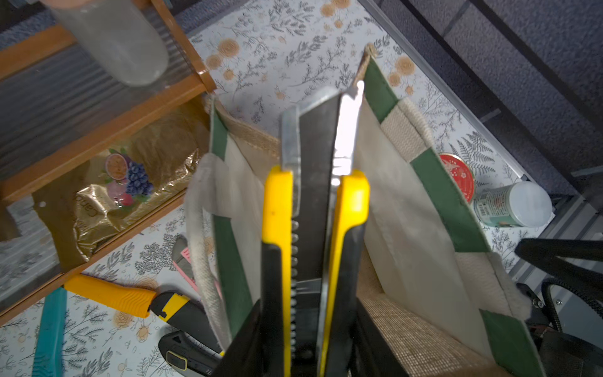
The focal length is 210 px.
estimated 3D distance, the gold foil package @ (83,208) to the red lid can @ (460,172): 58.6 cm.
